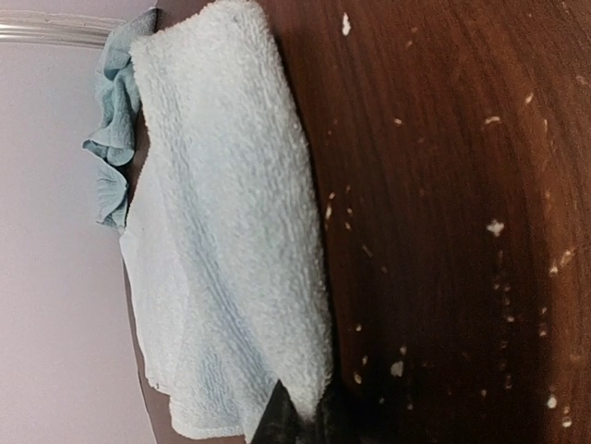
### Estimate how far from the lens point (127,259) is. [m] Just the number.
0.281

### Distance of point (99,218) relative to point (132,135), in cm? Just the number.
17.5

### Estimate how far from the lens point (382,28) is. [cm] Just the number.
7.5

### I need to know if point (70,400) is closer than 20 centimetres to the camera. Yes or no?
no

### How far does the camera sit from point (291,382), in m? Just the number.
0.082

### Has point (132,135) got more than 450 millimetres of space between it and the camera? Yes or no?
no

